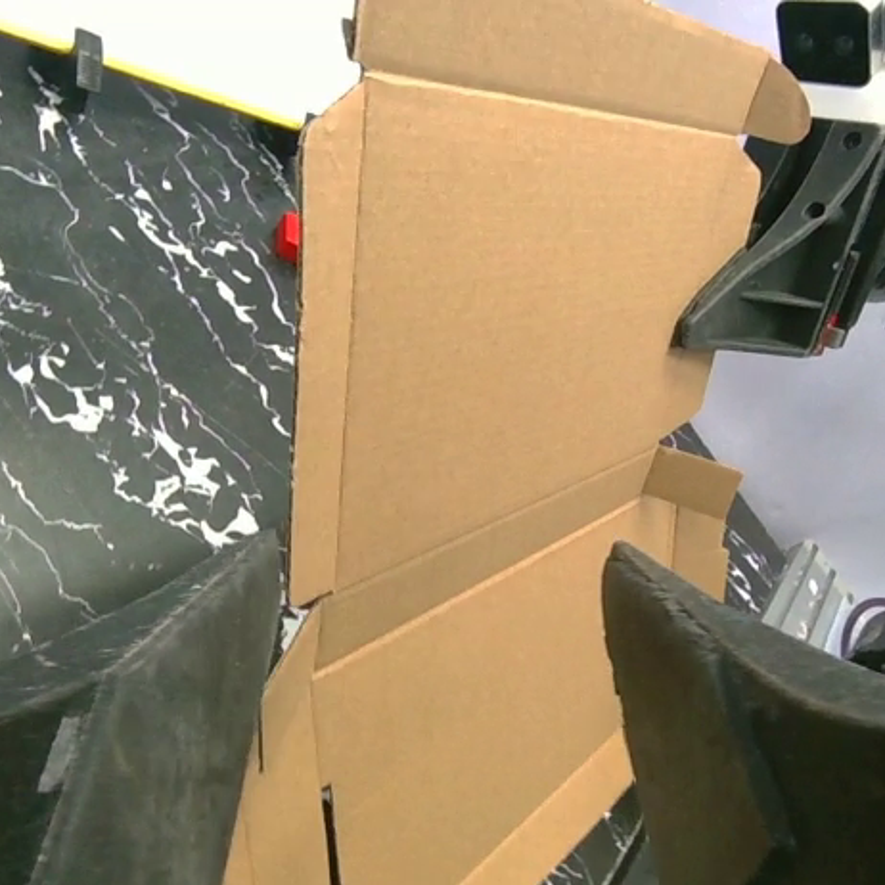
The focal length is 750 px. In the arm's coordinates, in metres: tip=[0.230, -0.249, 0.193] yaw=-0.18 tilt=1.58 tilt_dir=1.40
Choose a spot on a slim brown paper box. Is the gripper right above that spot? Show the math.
Slim brown paper box: pixel (529, 182)
Going straight down, the gripper lands at: (115, 786)
Offset right in the image ≈ 0.004 m
Offset up in the image ≈ 0.103 m
Image right, in the arm's axes = (cos(yaw), sin(yaw)) = (cos(-0.18), sin(-0.18)) = (0.984, -0.179)
Image up, in the arm's axes = (-sin(yaw), cos(yaw)) = (0.179, 0.984)
Move = offset right · image right + offset up · image up = 0.004 · (0.984, -0.179) + 0.103 · (0.179, 0.984) = (0.022, 0.101) m
New position = tip + move = (0.230, -0.249) + (0.022, 0.101) = (0.252, -0.148) m
Distance to move = √(0.022² + 0.101²) = 0.103 m
Lined up (within 0.02 m)? 0.103 ≥ 0.02, so no
